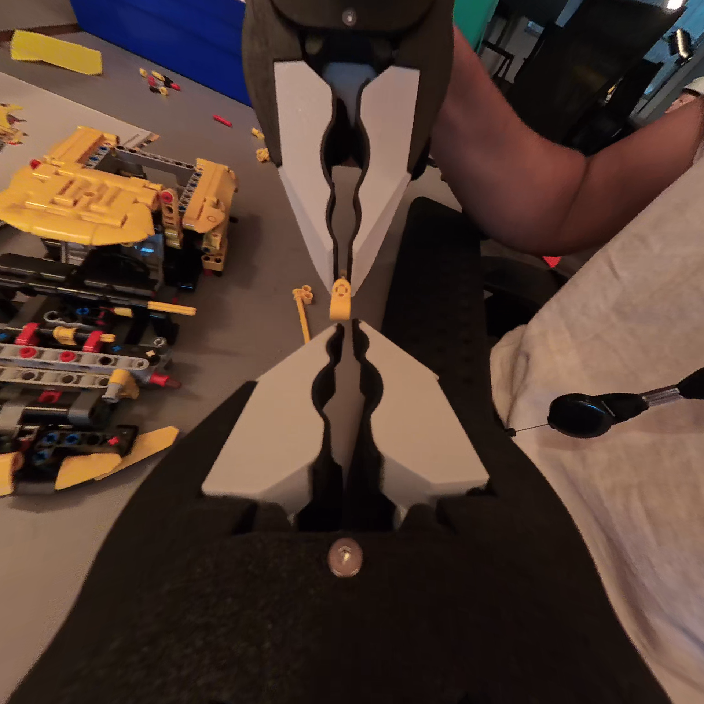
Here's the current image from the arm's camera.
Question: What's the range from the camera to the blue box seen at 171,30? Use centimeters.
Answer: 37.9

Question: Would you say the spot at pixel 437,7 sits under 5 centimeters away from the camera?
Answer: No.

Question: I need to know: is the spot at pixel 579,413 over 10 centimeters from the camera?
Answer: Yes.

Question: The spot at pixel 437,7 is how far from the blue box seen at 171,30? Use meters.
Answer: 0.457

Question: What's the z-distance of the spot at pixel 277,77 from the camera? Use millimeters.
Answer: 128

